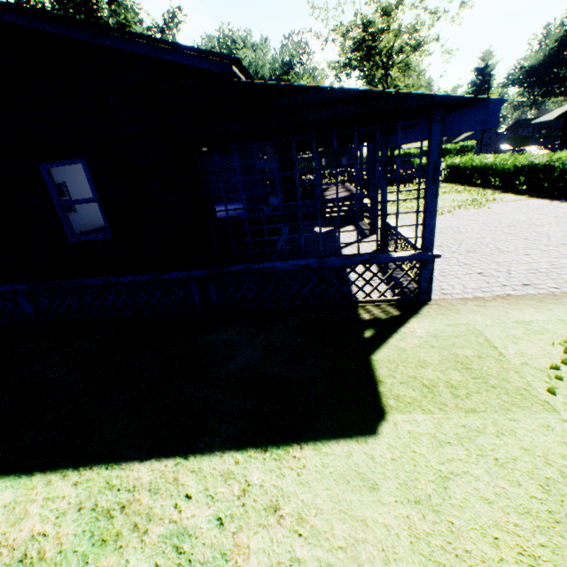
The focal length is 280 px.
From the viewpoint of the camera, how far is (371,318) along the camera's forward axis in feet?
18.3

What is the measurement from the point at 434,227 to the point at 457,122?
1856mm

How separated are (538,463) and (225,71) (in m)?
6.19

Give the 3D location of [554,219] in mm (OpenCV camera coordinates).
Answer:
(9972, -2367, 10445)

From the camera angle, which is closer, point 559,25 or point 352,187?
point 352,187

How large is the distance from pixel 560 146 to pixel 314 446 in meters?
47.5

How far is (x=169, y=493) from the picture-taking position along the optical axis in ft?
9.57

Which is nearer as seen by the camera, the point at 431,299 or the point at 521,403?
the point at 521,403

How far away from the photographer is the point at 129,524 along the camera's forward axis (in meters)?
2.70

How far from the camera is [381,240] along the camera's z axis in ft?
18.3

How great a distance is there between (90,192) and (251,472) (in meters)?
17.7

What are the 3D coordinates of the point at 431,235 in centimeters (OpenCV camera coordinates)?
(283, -92, 540)

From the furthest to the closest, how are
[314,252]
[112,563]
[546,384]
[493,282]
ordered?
[314,252] > [493,282] > [546,384] > [112,563]

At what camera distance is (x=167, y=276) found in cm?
623

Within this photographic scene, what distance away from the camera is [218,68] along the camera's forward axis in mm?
4281

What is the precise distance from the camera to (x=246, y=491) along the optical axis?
9.36 ft

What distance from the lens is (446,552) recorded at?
224cm

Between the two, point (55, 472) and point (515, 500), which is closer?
point (515, 500)

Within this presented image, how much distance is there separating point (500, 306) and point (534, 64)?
10208 centimetres

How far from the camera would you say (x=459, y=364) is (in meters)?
4.14

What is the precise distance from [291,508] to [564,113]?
5337 centimetres

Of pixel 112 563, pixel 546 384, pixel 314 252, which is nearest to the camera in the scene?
pixel 112 563

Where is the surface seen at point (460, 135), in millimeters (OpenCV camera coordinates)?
(42433, -35414, 68062)
